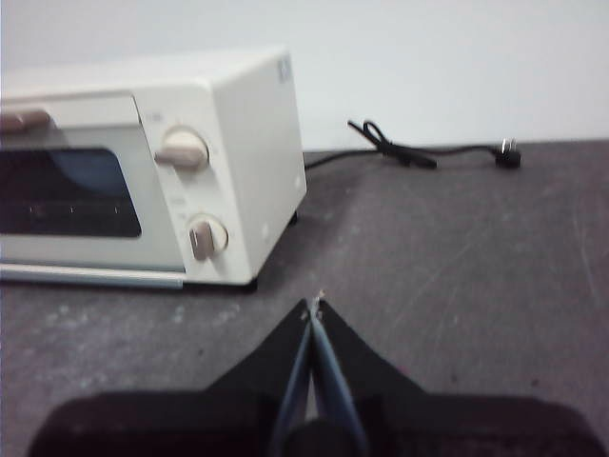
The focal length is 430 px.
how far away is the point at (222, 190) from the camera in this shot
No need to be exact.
The camera is 340 mm from the point at (222, 190).
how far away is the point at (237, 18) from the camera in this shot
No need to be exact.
The camera is 708 mm from the point at (237, 18).
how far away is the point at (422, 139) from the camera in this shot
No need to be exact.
The camera is 752 mm from the point at (422, 139).
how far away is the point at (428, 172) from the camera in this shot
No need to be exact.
The camera is 638 mm from the point at (428, 172).
